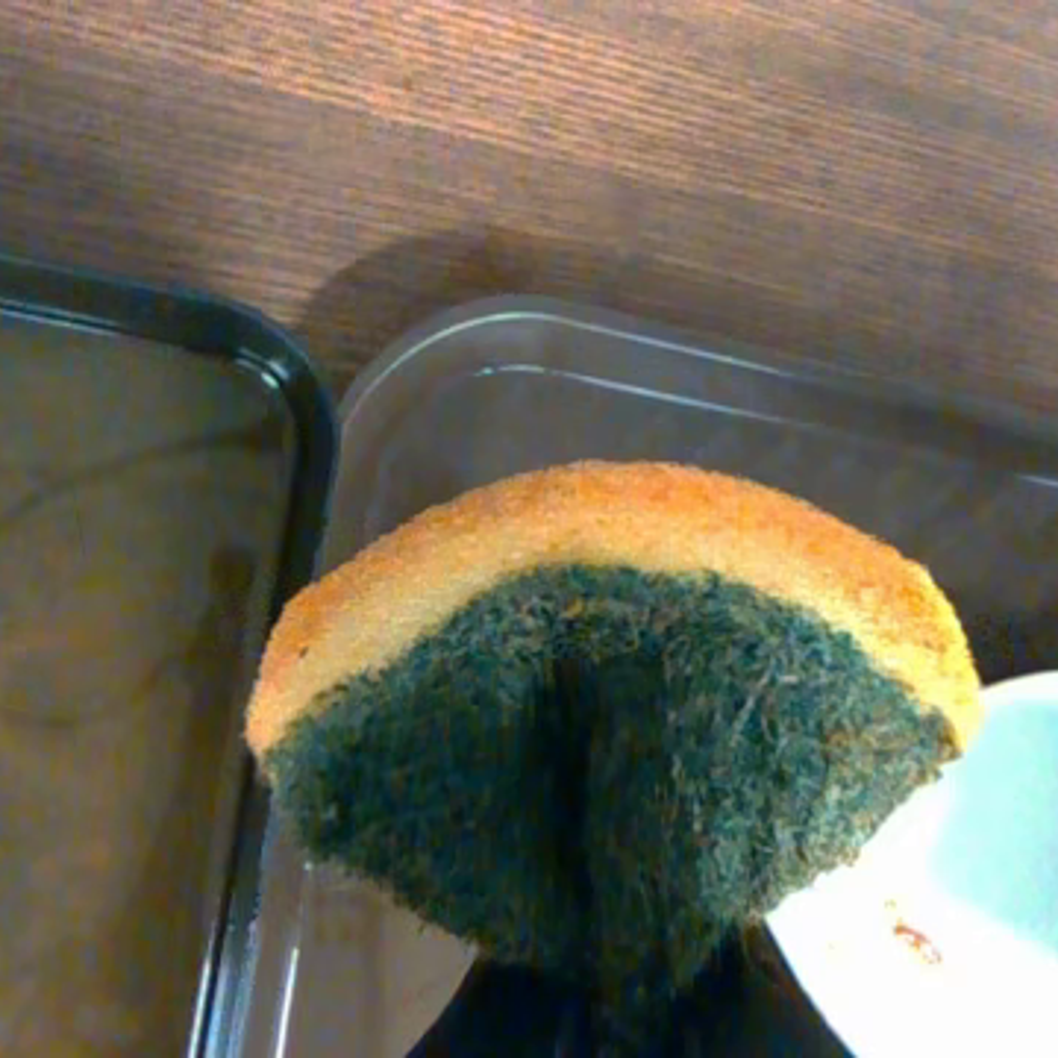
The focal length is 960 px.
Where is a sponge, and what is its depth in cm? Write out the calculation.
Location: (615, 695)
Endpoints: (395, 891), (809, 508)
Span in the image = √((809 − 395)² + (891 − 508)²) = 564 px
Actual span ≈ 4.5 cm
Distance = focal length × actual span ÷ span in the image = 960 × 4.5 ÷ 564 = 7.7 cm
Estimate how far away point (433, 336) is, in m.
0.21
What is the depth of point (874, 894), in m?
0.27
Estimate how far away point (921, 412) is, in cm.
26.5
